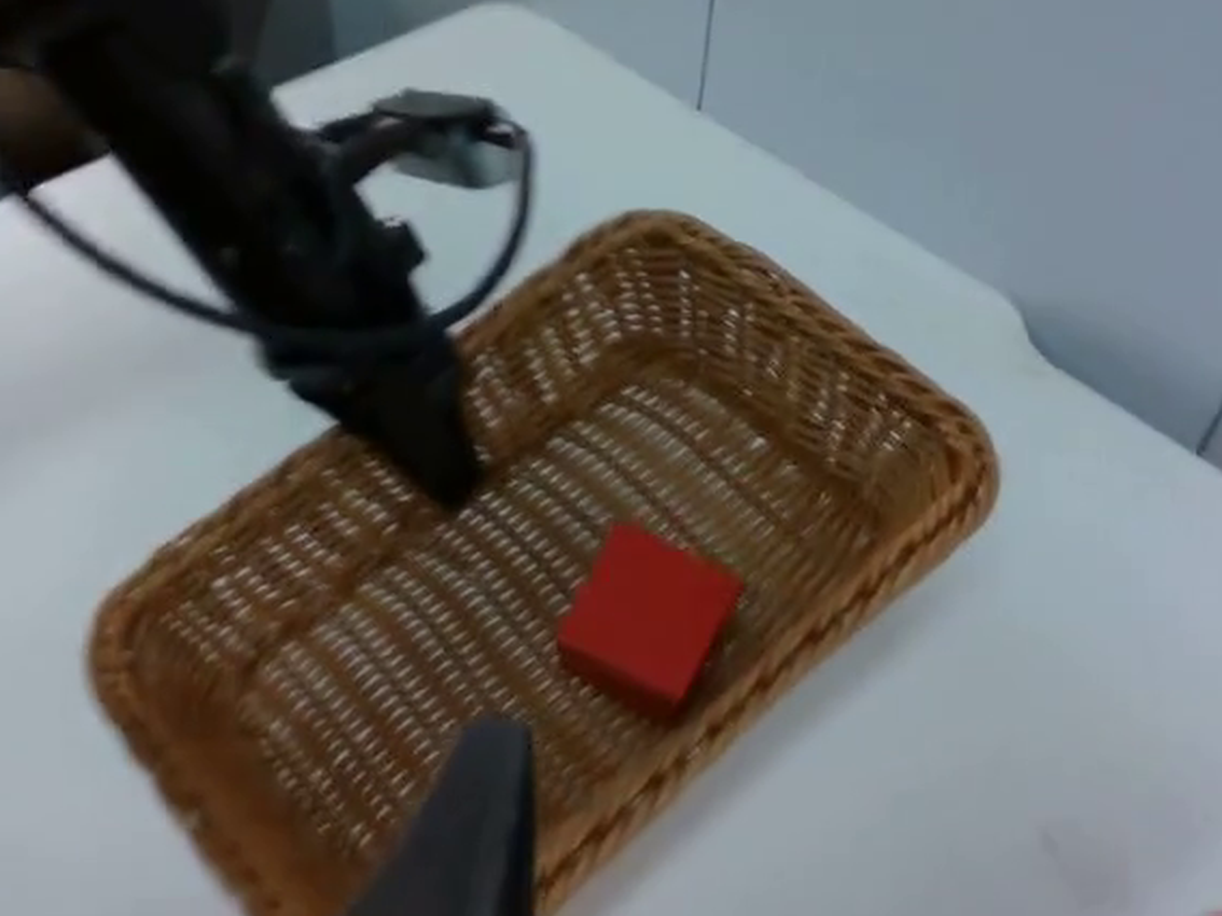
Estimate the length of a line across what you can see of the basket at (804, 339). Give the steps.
Physical size ~ 35.2 cm
Edge pixels: (197, 847), (879, 345)
Size in the image = sqrt((879 - 197)**2 + (847 - 345)**2) = 847 px
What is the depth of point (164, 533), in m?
0.67
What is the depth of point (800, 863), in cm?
55.4
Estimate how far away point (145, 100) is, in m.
0.41
